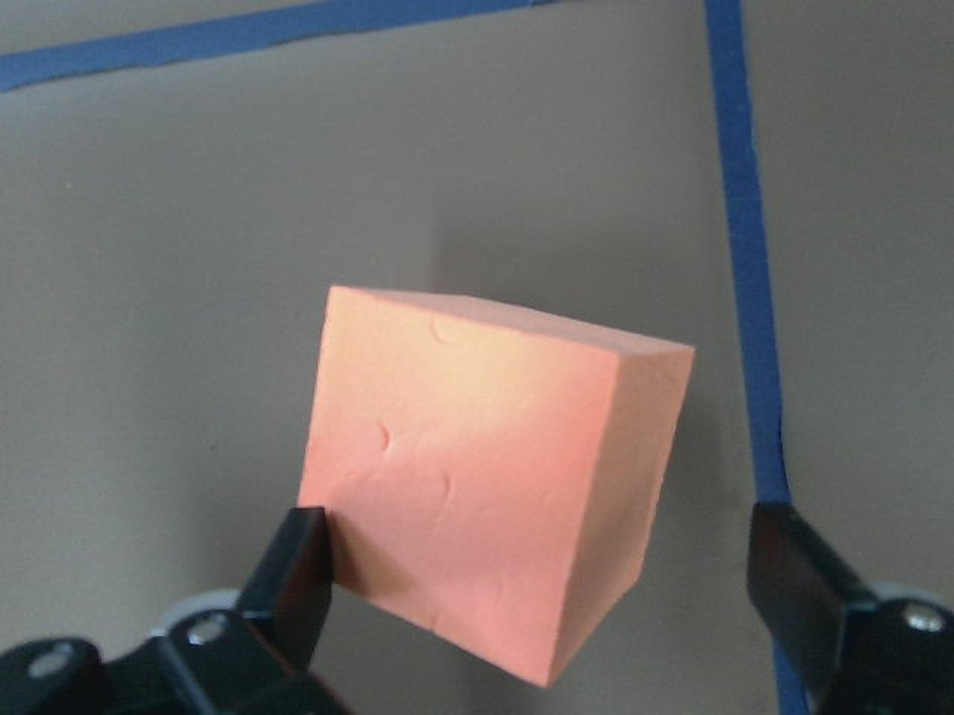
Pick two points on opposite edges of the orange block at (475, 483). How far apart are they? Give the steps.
Physical size ≈ 8.0 cm
Edges: (307, 445), (651, 524)
Apparent size = √((651 - 307)² + (524 - 445)²) = 353 px
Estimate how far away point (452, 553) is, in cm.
13.2
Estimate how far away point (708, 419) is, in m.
0.196
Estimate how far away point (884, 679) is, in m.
0.084
